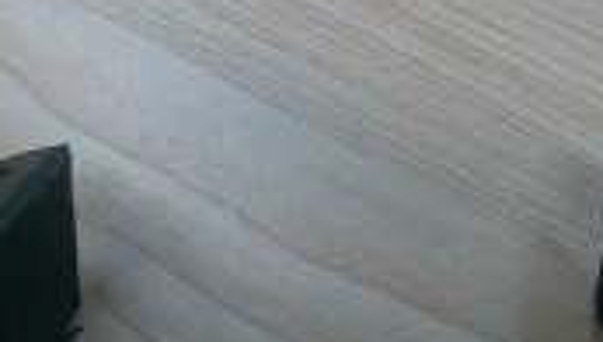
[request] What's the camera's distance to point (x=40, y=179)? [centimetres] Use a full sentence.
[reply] In camera coordinates, point (x=40, y=179) has a depth of 8.0 centimetres.
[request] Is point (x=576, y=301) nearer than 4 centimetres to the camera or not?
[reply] No.
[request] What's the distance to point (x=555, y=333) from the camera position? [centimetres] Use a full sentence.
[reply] The range from the camera to point (x=555, y=333) is 10.3 centimetres.
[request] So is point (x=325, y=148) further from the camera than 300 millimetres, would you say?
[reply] No.
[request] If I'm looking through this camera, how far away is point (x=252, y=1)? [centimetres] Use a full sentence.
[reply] Point (x=252, y=1) sits 12.8 centimetres from the camera.
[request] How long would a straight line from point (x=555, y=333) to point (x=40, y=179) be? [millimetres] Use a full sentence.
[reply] The direct distance between point (x=555, y=333) and point (x=40, y=179) works out to 69 millimetres.
